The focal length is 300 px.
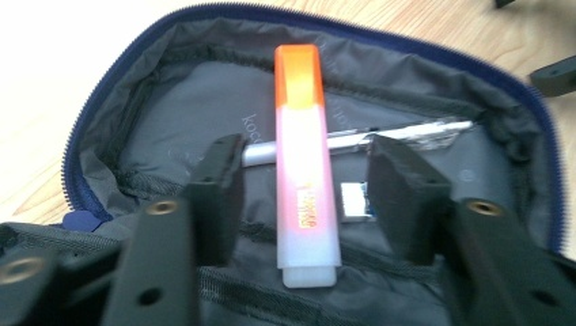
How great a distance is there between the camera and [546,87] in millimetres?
175

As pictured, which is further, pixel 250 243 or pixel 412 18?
pixel 412 18

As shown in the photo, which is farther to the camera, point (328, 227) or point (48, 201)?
point (48, 201)

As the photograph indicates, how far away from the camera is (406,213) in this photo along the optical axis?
80 millimetres

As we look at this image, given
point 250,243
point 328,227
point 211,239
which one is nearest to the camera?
point 211,239

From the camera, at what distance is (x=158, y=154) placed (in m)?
0.157

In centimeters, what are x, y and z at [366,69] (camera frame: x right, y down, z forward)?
(4.7, -5.4, 17.3)

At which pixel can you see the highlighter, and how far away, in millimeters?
(306,169), 129 millimeters

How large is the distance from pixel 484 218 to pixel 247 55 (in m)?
0.146

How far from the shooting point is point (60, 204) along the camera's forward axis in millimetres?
155

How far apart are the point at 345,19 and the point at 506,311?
0.225 meters

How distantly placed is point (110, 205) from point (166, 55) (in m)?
0.087

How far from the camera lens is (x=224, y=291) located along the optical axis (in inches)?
3.94

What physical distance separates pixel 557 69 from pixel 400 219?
6.56 inches

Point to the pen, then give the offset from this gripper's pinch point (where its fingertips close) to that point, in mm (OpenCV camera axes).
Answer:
(408, 131), offset (54, -23, 45)

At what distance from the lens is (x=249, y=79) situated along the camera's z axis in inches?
6.68

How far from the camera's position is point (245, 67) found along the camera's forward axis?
6.73 inches

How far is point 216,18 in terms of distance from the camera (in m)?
0.158

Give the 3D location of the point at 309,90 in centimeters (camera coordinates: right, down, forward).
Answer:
(1.1, -3.6, 14.8)
